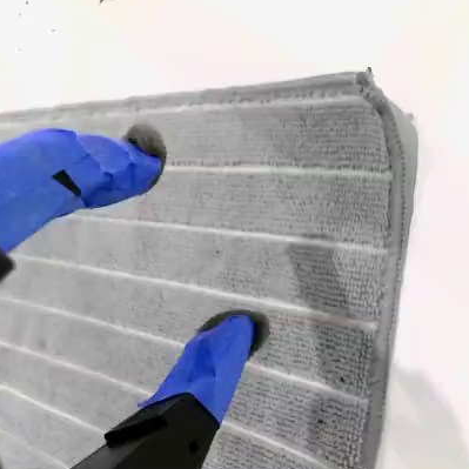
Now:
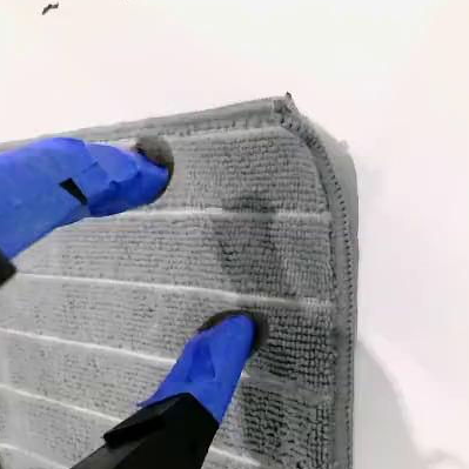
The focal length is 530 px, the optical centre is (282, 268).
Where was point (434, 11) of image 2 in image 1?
out of view
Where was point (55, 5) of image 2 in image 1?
out of view
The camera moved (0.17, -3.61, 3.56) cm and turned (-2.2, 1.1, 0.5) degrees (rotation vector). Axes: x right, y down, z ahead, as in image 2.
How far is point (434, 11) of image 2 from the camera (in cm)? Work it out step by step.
Same point in image 1: out of view, so can't triangulate
Depth by eye ≈ 12.5 cm
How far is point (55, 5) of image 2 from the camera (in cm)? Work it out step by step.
Same point in image 1: out of view, so can't triangulate
Depth by eye ≈ 21.2 cm
